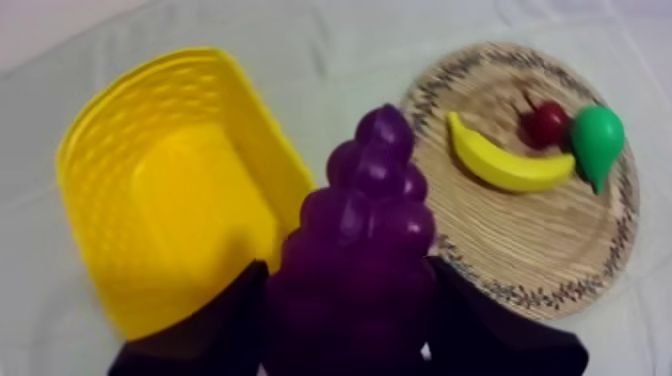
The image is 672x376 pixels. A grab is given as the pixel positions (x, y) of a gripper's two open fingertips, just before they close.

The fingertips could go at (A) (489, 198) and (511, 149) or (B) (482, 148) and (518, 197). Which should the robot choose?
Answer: A

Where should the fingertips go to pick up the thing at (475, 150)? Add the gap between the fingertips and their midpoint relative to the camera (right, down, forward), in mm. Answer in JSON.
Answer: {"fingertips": [[501, 198], [511, 152]], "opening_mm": 55, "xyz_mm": [182, -17, 384]}

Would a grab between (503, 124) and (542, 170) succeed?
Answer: No

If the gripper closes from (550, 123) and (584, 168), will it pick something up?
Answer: No

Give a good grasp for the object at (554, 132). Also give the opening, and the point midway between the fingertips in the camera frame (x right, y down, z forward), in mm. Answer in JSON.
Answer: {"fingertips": [[526, 106], [561, 151]], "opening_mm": 67, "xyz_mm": [240, -71, 396]}

